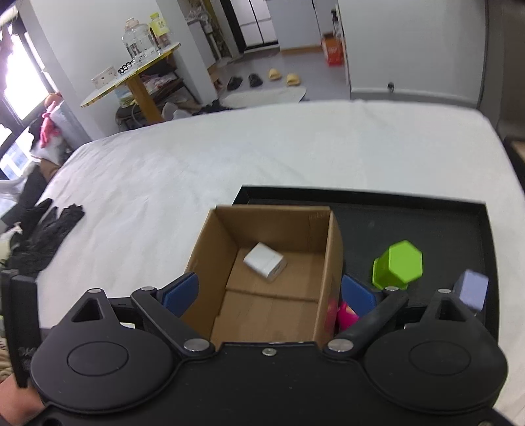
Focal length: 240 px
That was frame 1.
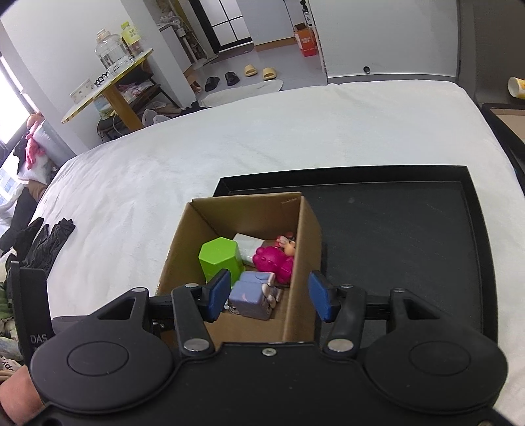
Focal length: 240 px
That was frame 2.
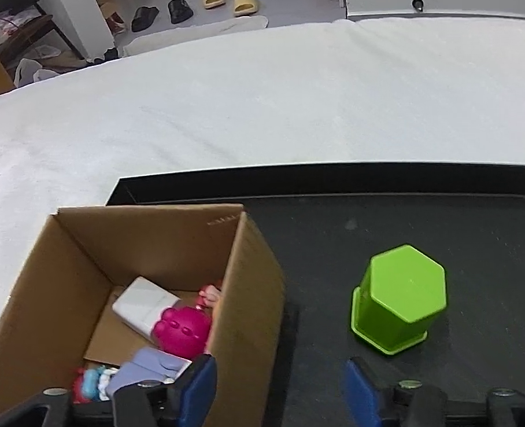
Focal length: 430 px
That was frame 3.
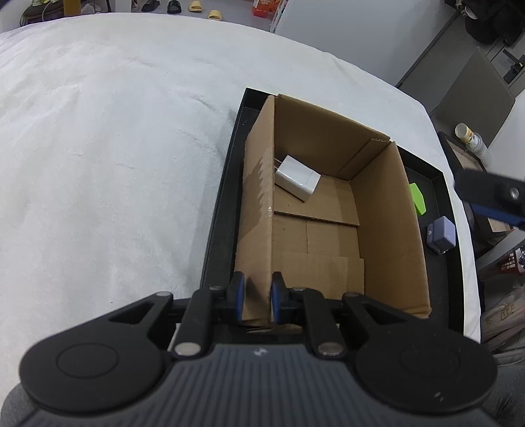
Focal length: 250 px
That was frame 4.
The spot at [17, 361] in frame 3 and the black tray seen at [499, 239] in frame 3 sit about 36.0 cm from each other.
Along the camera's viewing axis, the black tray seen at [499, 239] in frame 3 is 29.7 cm out.
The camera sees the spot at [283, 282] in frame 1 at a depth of 31.5 cm.
